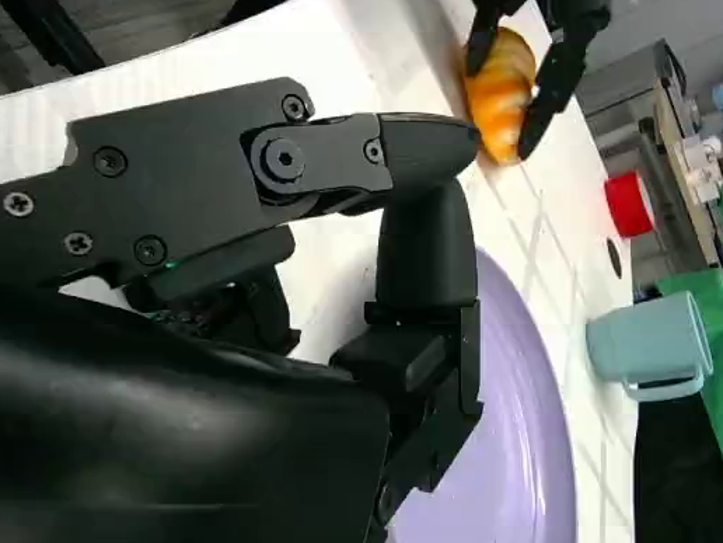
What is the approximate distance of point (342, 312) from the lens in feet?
0.86

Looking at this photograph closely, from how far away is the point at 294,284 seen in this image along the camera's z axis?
24.3 centimetres

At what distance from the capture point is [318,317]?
24.8 cm

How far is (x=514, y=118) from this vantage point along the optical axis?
414 millimetres

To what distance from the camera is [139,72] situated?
0.20m

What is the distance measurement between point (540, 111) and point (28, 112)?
340 mm

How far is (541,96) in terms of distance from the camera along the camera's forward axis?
0.40 m

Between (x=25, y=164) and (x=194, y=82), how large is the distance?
0.08 metres

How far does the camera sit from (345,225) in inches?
11.01

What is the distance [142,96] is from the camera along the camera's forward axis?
0.20m

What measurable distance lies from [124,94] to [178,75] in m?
0.03

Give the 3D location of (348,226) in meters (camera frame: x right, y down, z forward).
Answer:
(-0.006, -0.023, 0.282)

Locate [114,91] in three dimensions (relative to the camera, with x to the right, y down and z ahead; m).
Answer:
(-0.084, -0.061, 0.192)

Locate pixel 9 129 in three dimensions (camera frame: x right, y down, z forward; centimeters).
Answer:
(-10.1, -4.1, 16.4)

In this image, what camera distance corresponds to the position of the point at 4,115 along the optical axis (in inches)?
6.46
